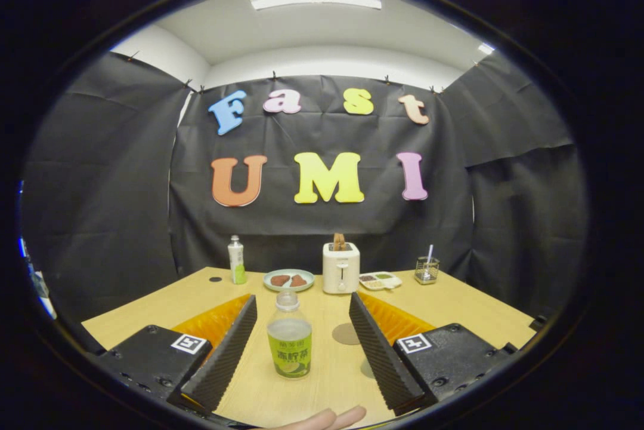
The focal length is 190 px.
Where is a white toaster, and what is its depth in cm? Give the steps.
Position in the image: (341, 266)
Edges: (322, 267), (359, 267)
Apparent size = 359 - 322 = 37 px
Real size ≈ 11.4 cm
Depth = focal length · real size / apparent size = 190 · 11.4 / 37 = 58.5 cm
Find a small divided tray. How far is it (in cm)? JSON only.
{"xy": [380, 280], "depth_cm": 62.8}
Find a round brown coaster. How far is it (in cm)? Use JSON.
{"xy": [346, 334], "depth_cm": 33.2}
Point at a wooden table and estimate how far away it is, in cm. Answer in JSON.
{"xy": [455, 302], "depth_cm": 37.6}
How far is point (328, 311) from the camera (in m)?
0.440
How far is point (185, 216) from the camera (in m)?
0.808
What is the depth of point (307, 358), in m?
0.198
